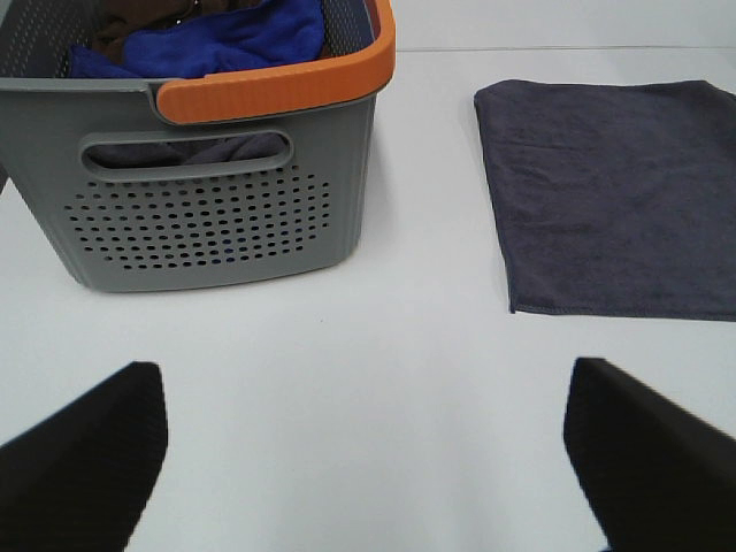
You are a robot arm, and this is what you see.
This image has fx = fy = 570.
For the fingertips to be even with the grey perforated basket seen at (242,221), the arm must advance 0.27m.
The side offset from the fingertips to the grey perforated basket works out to 0.08m left.
